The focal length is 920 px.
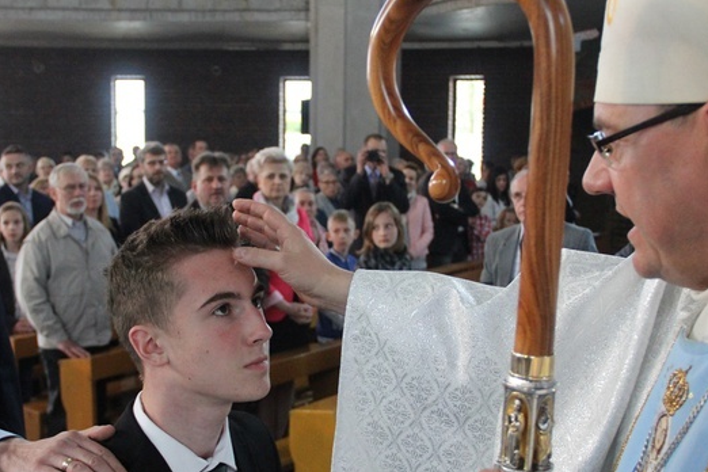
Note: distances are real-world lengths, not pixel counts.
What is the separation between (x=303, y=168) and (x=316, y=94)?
4.72 metres

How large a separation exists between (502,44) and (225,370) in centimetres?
1704

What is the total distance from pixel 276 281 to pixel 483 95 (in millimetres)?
14559

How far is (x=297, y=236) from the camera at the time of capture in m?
1.82

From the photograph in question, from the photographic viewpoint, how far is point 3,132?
17887 millimetres

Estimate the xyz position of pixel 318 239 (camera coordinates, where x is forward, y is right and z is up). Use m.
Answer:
(5.97, -0.23, -0.02)

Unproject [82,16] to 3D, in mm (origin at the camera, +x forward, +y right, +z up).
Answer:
(14826, -4400, 3544)

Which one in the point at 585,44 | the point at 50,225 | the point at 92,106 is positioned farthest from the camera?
the point at 92,106

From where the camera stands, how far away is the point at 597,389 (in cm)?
161

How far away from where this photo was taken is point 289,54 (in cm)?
1854

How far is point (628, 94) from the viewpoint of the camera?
4.13 ft

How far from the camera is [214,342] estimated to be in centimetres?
178

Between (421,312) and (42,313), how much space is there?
3.50m

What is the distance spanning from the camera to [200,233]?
184 centimetres

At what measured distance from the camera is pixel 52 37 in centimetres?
1713

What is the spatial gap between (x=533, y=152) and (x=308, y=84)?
18024mm

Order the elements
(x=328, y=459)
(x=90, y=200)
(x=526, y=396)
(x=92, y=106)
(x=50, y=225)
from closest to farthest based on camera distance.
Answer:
(x=526, y=396) → (x=328, y=459) → (x=50, y=225) → (x=90, y=200) → (x=92, y=106)

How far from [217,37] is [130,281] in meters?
16.0

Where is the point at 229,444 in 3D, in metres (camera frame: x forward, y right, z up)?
(1.81, -0.25, -0.41)

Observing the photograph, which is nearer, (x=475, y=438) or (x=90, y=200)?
(x=475, y=438)

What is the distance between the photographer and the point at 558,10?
1135mm

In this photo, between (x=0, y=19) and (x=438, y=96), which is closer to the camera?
(x=0, y=19)

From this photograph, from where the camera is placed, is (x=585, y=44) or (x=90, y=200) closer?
(x=90, y=200)
